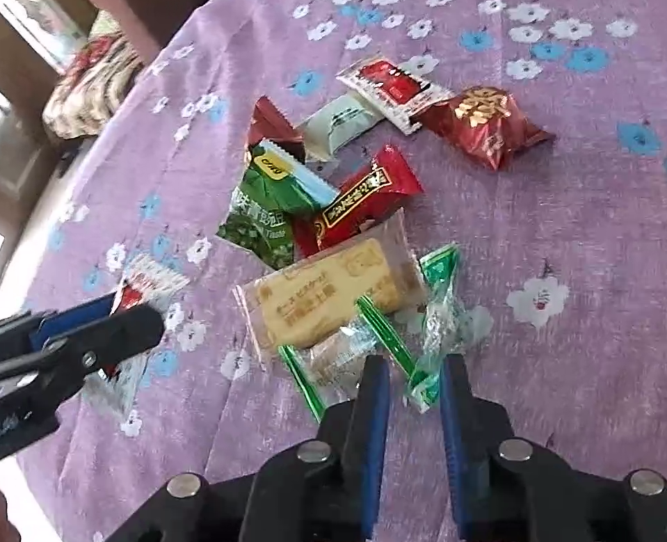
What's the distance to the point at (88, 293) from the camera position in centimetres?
31.2

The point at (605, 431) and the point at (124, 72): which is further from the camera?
point at (124, 72)

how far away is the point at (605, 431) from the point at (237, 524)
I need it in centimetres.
13.7

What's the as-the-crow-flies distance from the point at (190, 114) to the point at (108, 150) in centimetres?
11.9

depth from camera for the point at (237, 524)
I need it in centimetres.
7.0

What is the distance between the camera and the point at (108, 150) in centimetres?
39.3

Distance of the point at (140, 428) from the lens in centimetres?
23.2

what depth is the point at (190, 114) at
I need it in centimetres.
35.0

